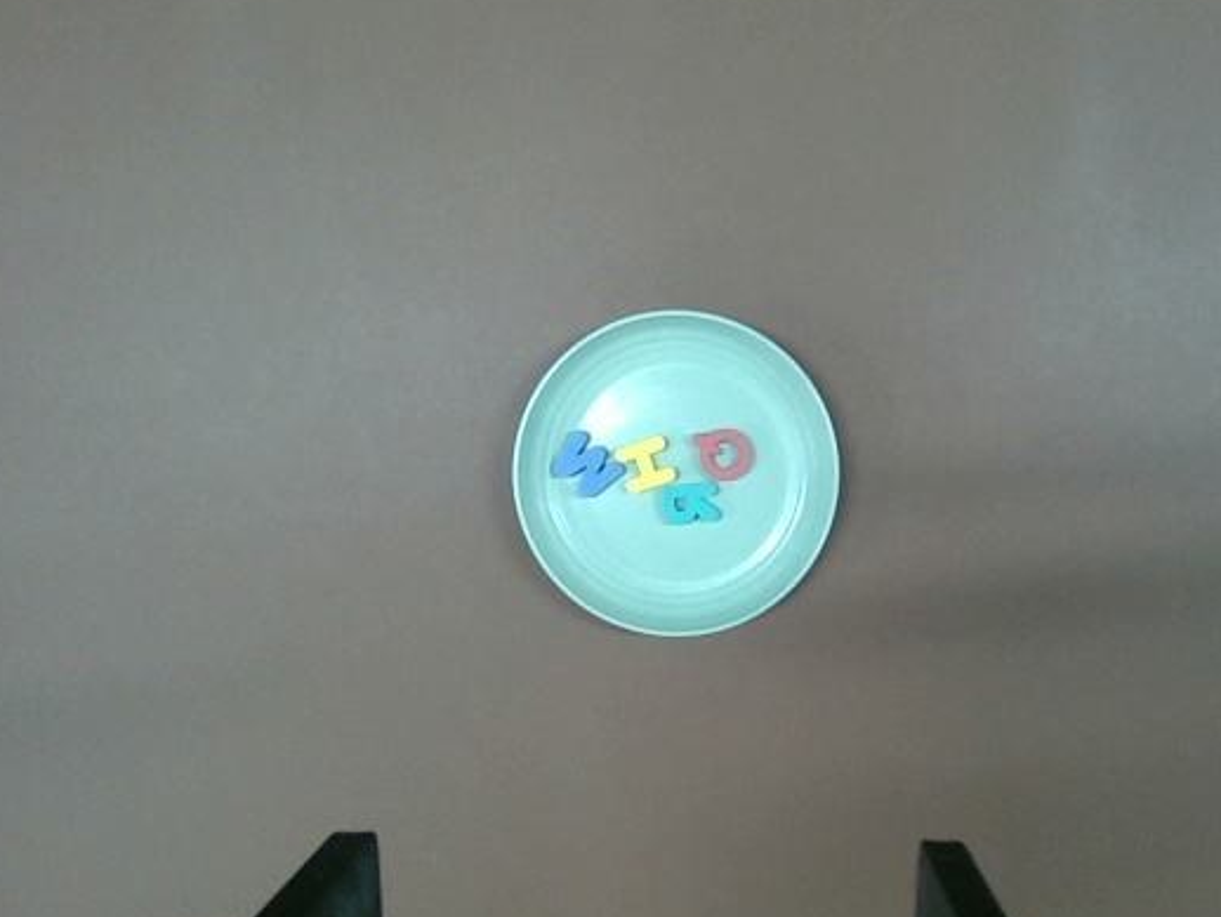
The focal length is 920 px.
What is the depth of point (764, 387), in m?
0.569
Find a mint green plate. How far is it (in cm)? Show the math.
Location: (656, 581)
Edge pixels: (512, 473), (840, 473)
Size in the image = 840 - 512 = 328 px
Physical size ≈ 20.1 cm
Distance = focal length * physical size / size in the image = 920 * 20.1 / 328 = 56.4 cm
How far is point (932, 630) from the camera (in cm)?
60.2
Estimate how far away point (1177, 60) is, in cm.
55.5
